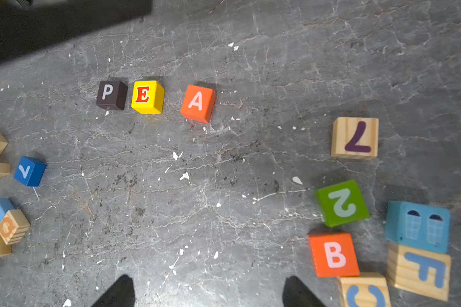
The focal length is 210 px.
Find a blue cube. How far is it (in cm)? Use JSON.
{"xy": [417, 224], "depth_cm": 14.9}
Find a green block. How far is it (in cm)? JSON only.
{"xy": [343, 206], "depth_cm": 16.6}
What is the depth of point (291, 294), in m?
0.085
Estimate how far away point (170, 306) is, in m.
0.210
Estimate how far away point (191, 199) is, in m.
0.218
